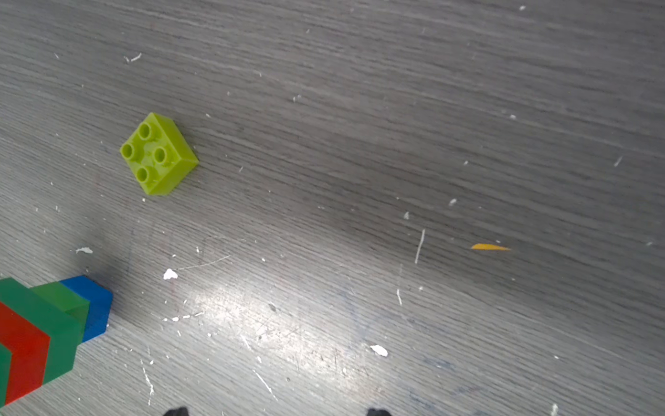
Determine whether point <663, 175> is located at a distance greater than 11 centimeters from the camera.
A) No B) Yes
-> B) Yes
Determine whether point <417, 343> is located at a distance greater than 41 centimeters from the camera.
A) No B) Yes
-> A) No
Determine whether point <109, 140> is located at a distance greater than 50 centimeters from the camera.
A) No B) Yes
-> A) No
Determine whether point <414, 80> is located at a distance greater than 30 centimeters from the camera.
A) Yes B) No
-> B) No
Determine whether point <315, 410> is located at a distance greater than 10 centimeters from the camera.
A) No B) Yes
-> B) Yes
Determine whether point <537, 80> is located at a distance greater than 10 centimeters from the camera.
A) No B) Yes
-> B) Yes
